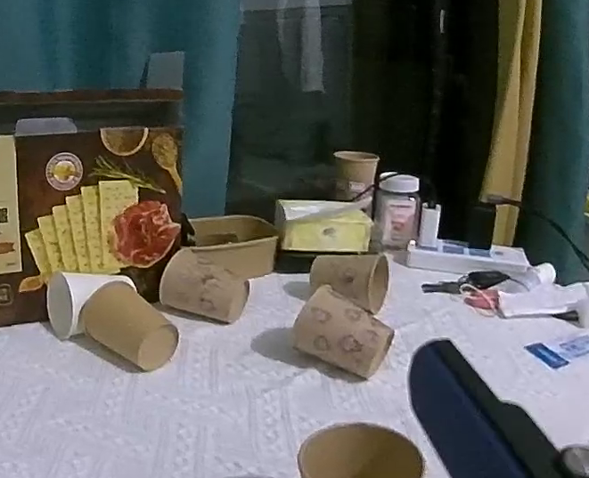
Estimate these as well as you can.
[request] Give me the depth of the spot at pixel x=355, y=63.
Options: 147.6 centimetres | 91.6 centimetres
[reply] 147.6 centimetres
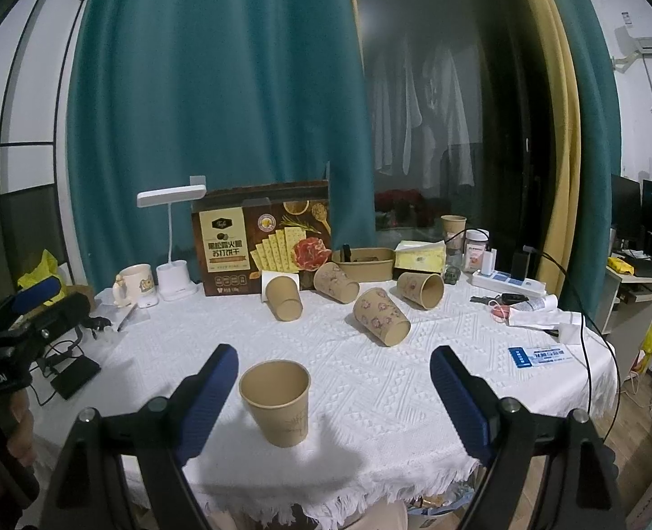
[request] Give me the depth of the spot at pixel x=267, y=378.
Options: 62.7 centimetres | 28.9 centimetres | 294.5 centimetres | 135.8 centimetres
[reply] 28.9 centimetres
